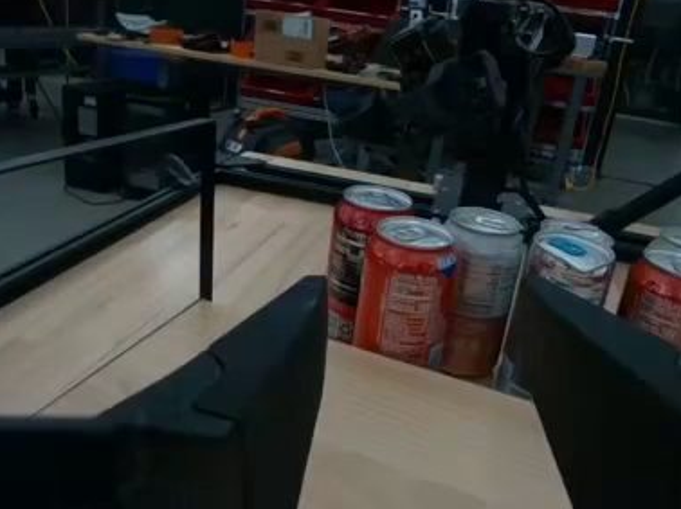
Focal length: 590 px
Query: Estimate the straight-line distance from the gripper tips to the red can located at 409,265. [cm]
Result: 27.1 centimetres
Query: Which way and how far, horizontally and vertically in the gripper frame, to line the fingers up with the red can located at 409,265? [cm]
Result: 1.1 centimetres right, 11.1 centimetres down
